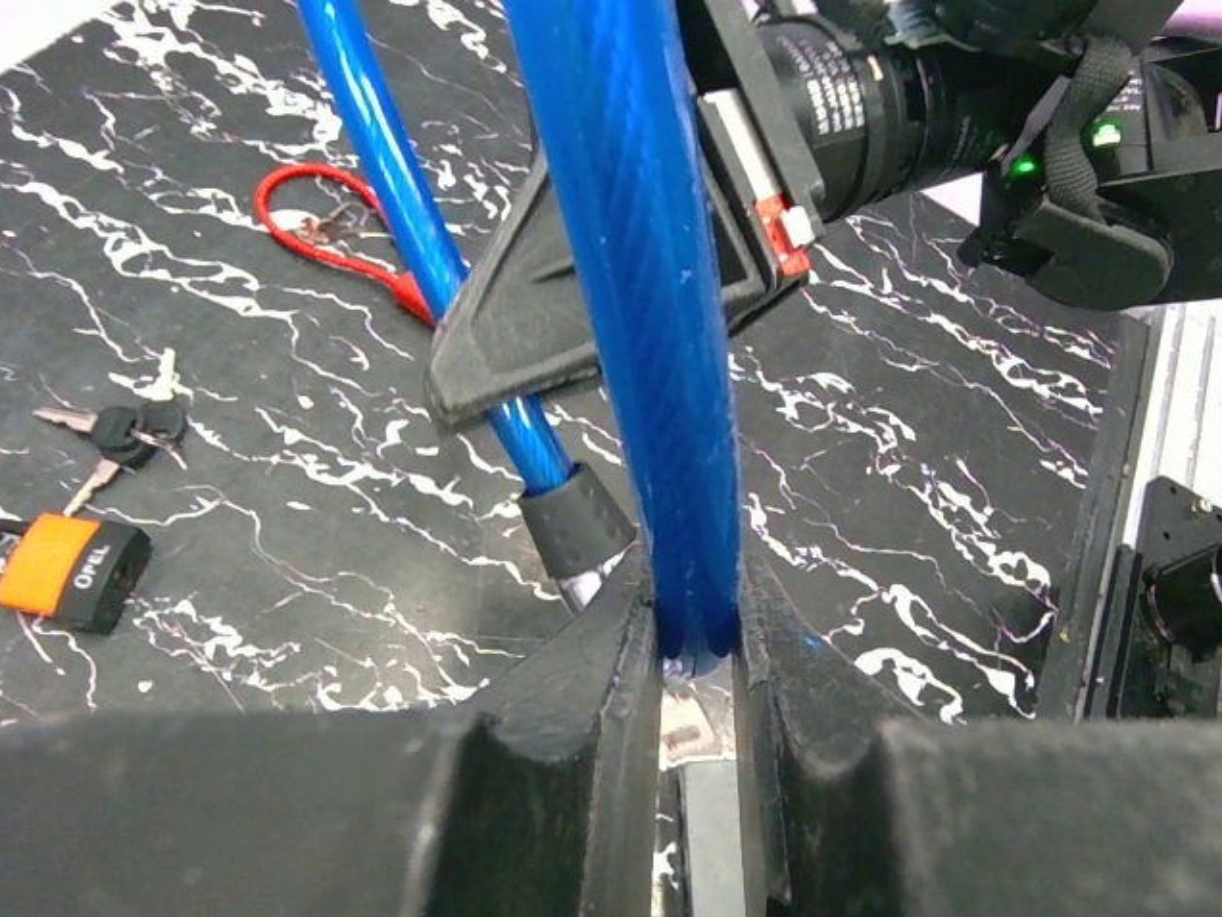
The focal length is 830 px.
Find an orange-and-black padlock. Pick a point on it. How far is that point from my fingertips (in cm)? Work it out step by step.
Where the fingertips would meet: at (697, 568), depth ≈ 14.9 cm
Orange-and-black padlock: at (72, 568), depth ≈ 35.2 cm
Forward = object depth - fingertip depth = 35.2 - 14.9 = 20.3 cm
Right of the fingertips ≈ -27.1 cm
Down from the fingertips ≈ 2.5 cm
Total distance = √(forward² + right² + down²) = √(20.3² + (-27.1)² + 2.5²) = 34.0 cm
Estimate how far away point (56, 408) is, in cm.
39.9
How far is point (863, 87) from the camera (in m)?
0.227
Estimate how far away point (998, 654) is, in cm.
50.0
